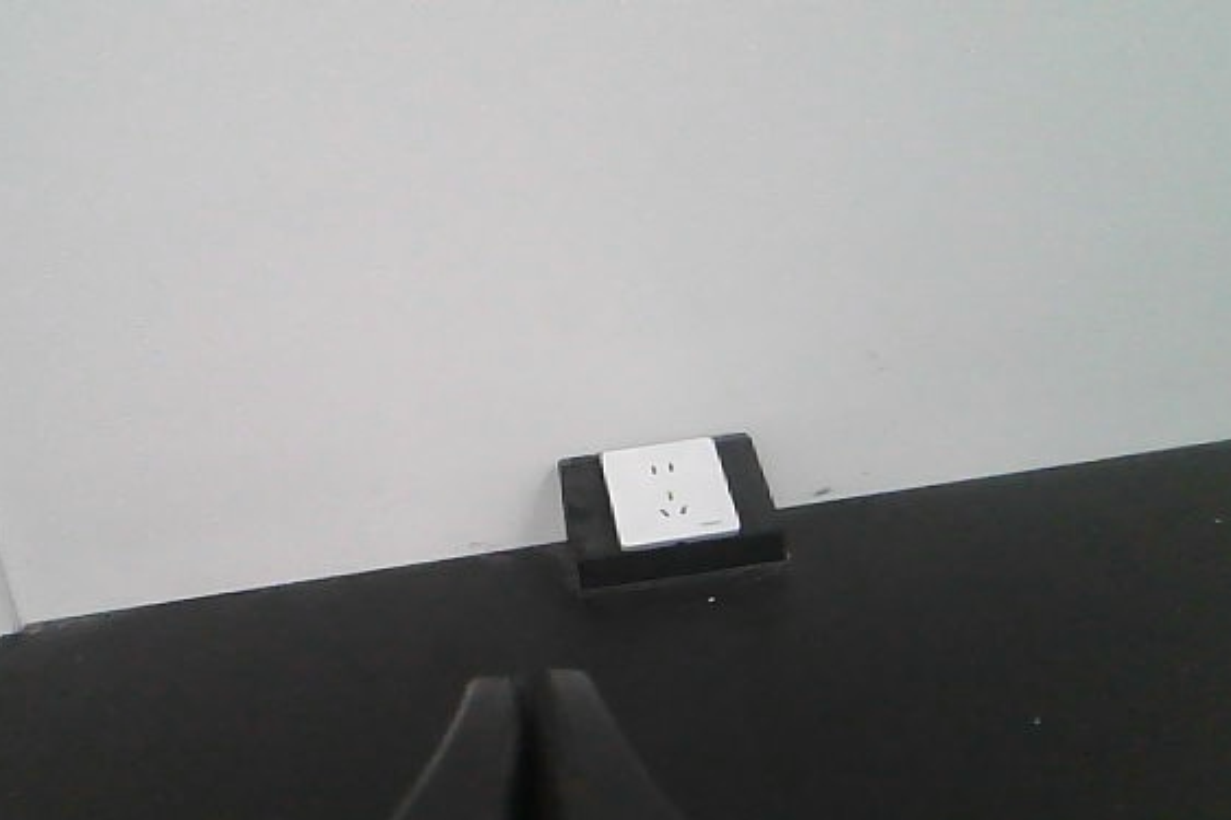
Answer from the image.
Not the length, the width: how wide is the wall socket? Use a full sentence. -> The real-world width of the wall socket is close to 84 mm.
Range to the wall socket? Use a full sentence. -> In this image, the depth of the wall socket is roughly 768 mm.
